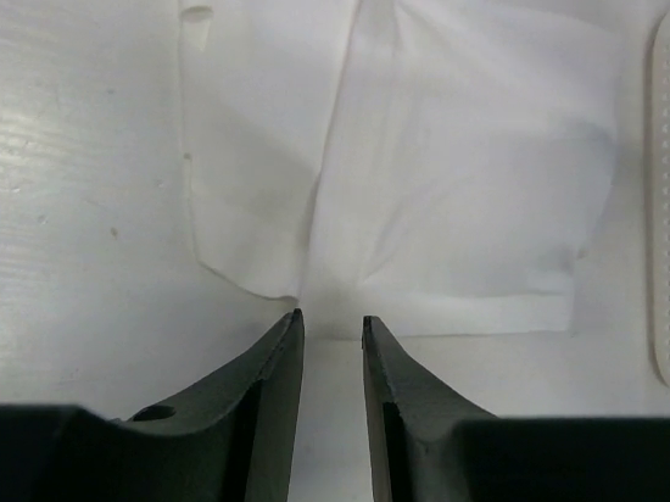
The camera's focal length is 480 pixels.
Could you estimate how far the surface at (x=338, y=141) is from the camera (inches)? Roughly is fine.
It's 8 inches away.
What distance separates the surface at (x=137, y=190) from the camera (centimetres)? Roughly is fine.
The camera is 18 centimetres from the surface at (x=137, y=190).
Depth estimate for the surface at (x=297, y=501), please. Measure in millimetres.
214 millimetres, roughly.
